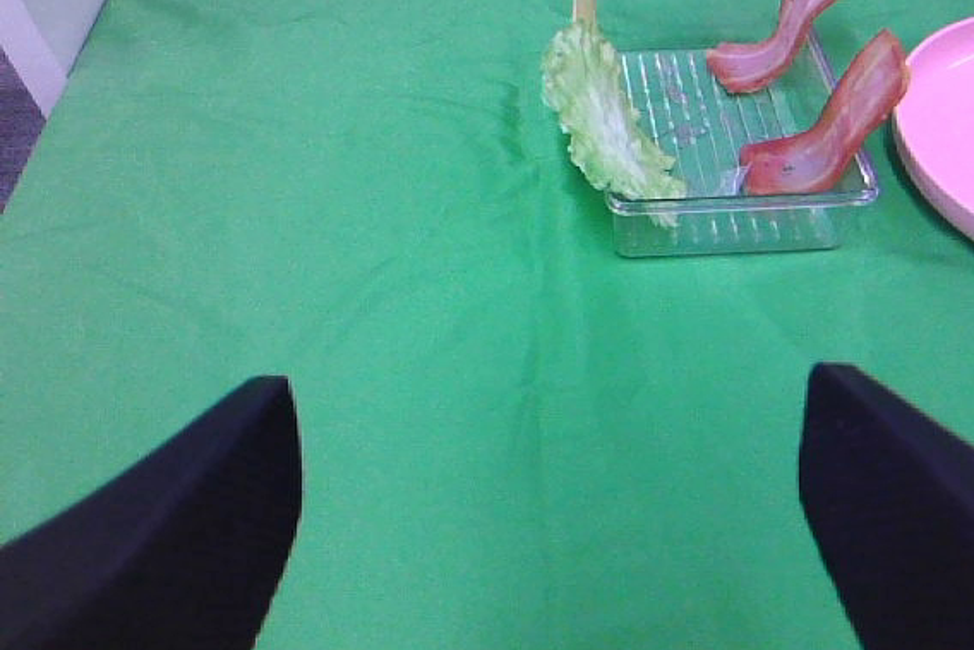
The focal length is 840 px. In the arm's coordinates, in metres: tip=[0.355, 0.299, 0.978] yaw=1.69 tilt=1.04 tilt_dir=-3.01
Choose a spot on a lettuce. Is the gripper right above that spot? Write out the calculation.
Lettuce: pixel (611, 150)
Spot straight below the gripper: below the picture
Offset right in the picture ≈ 0.034 m
Offset up in the picture ≈ 0.237 m
Picture right, in the arm's axes = (cos(yaw), sin(yaw)) = (cos(1.69), sin(1.69)) = (-0.119, 0.993)
Picture up, in the arm's axes = (-sin(yaw), cos(yaw)) = (-0.993, -0.119)
Move = offset right × picture right + offset up × picture up = 0.034 × (-0.119, 0.993) + 0.237 × (-0.993, -0.119) = (-0.239, 0.006) m
Target = tip + move = (0.355, 0.299) + (-0.239, 0.006) = (0.116, 0.305) m
Length of the move = √((-0.239)² + 0.006²) = 0.239 m
Lined up (within 0.02 m)? 0.239 ≥ 0.02, so no
